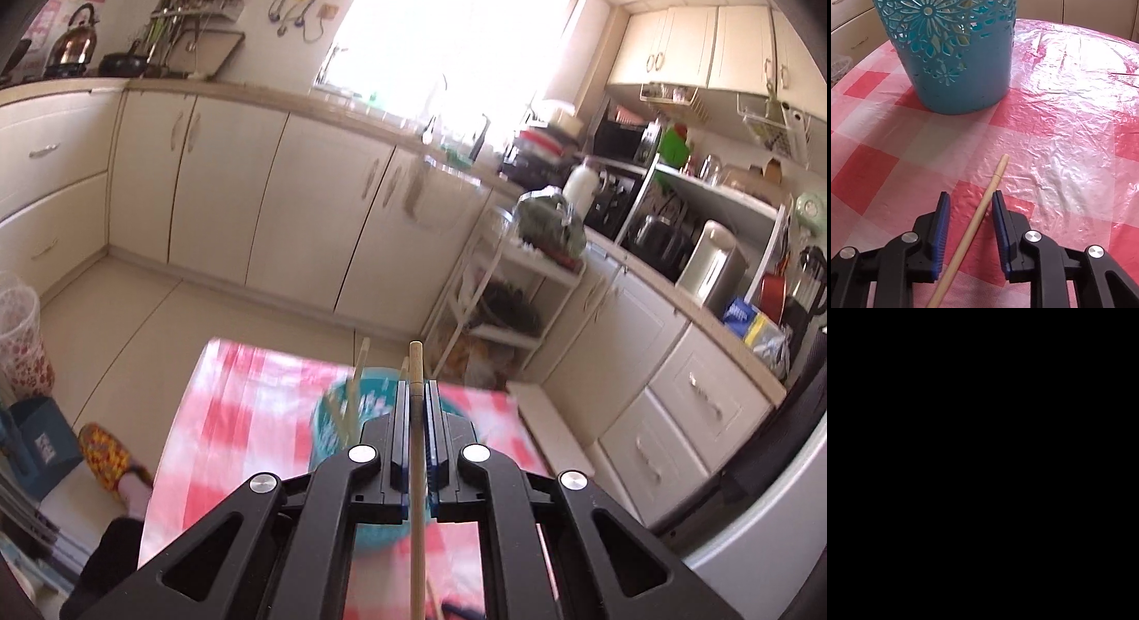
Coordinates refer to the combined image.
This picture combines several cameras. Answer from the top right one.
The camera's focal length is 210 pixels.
Q1. camera to the red-and-white checked tablecloth at pixel <1090, 141> distance pls
a. 2.3cm
b. 15.4cm
c. 8.1cm
d. 4.3cm
A1. b. 15.4cm

Q2. At what distance from the camera does the point at <894, 97> appear?
a. 21.2cm
b. 38.6cm
A2. a. 21.2cm

Q3. Estimate the depth separation of the point at <879, 83> relative to the point at <1132, 231>.
a. 12.9cm
b. 6.1cm
A3. a. 12.9cm

Q4. Give the 3D distance separating the point at <887, 27> and the red-and-white checked tablecloth at pixel <1090, 141>.
a. 9.9cm
b. 34.5cm
c. 18.5cm
A4. c. 18.5cm

